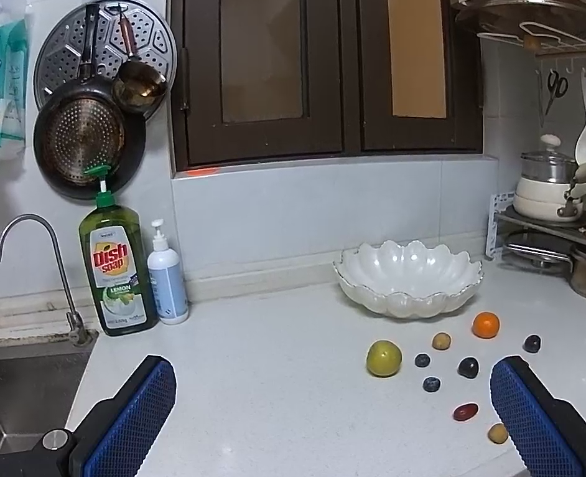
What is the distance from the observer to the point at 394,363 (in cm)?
47.1

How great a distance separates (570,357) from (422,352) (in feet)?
0.791

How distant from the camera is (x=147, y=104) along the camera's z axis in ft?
1.987

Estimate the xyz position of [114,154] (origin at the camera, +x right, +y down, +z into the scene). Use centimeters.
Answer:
(-31.9, -14.8, 61.5)

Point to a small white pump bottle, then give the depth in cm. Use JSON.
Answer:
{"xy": [167, 275], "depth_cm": 63.9}

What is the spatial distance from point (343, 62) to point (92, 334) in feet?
2.499

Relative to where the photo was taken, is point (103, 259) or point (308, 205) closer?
point (103, 259)

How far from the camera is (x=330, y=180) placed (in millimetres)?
775

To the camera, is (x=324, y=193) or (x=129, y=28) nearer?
(x=129, y=28)

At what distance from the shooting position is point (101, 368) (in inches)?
20.95

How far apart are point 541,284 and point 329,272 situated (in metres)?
0.473

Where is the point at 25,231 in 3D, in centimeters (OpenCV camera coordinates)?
(-55.0, -1.7, 64.3)

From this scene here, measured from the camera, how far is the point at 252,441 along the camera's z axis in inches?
15.22

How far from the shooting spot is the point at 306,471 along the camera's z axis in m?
0.338

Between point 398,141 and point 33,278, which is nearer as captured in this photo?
point 33,278

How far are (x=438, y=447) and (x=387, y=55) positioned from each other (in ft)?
2.603

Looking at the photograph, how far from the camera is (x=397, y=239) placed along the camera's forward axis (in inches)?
33.52

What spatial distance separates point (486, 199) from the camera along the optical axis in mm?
885
